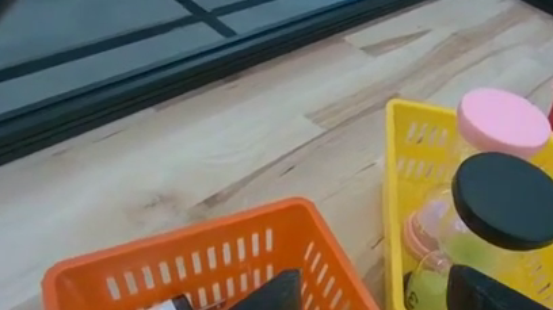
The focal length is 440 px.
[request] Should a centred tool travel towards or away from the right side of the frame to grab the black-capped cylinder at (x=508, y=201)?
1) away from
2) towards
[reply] 2)
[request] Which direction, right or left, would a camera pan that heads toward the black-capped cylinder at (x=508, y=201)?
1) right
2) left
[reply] 1)
